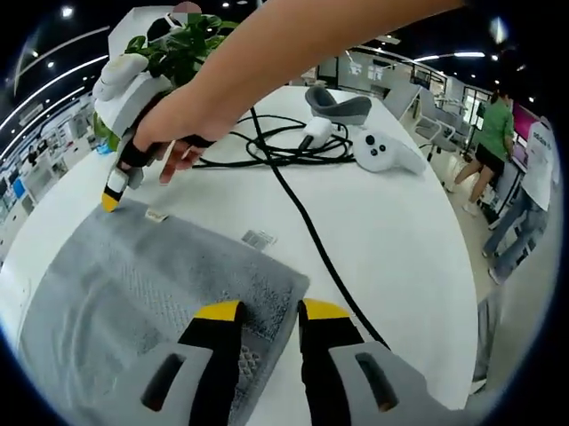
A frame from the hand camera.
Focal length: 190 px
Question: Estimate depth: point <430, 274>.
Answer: 129 mm

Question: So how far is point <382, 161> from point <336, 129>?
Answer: 152 mm

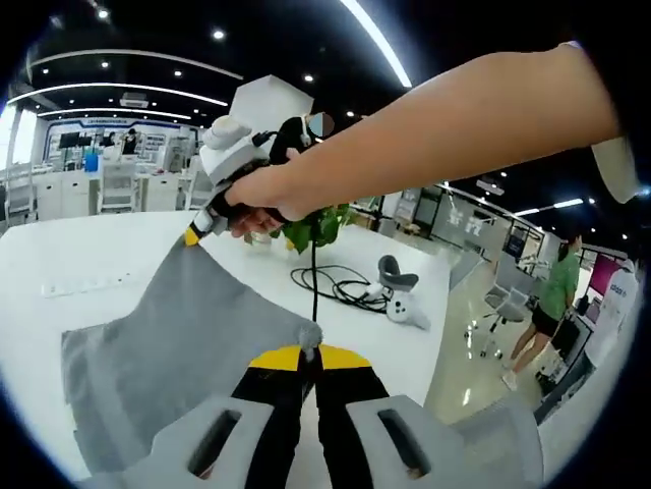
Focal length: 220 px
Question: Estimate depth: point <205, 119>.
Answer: 5219 mm

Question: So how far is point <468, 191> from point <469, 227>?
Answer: 1131 mm

